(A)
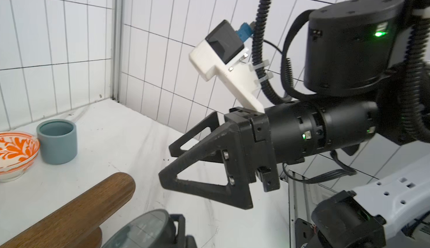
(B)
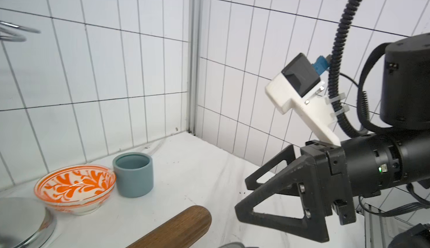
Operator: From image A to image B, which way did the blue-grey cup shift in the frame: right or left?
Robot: right
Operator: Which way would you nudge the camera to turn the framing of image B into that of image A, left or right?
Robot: right
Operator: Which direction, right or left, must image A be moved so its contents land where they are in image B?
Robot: right
